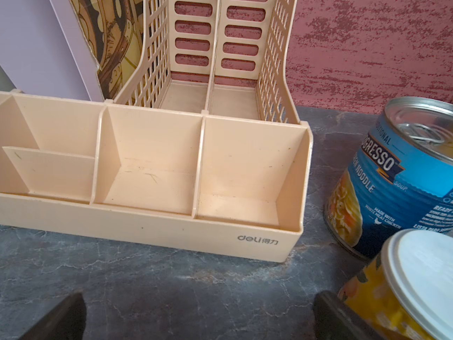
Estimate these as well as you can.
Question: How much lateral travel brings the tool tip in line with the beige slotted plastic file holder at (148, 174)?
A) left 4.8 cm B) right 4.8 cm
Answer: A

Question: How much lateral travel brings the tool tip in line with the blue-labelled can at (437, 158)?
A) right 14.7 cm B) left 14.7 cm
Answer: A

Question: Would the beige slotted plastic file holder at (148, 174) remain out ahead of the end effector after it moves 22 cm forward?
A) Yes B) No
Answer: B

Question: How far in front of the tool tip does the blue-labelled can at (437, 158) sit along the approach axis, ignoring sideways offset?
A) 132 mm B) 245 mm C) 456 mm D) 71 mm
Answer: D

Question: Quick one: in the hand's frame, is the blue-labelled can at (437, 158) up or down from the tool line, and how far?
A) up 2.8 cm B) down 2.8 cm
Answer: A

